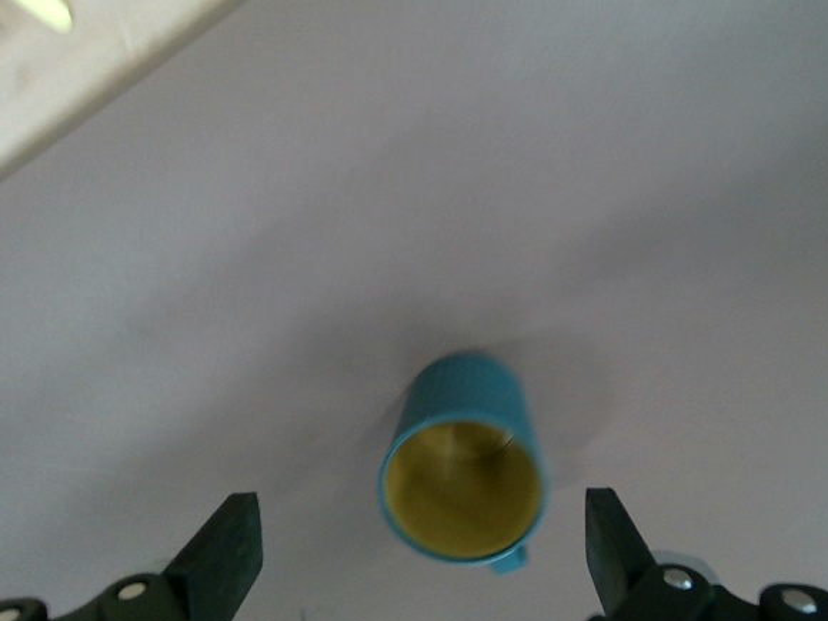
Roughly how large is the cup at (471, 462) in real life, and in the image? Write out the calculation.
Physical size ~ 11.2 cm
Endpoints: (436, 559), (506, 368)
Apparent size = sqrt((506 - 436)**2 + (559 - 368)**2) = 203 px
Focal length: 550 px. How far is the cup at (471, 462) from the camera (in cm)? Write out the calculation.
Distance from the camera = focal length * physical size / apparent size = 550 * 11.2 / 203 = 30.3 cm
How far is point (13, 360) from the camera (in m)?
0.360
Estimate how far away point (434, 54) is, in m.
0.304
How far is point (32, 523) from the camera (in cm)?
38.7
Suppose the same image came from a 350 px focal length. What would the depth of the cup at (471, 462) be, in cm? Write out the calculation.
Distance from the camera = focal length * physical size / apparent size = 350 * 11.2 / 203 = 19.3 cm
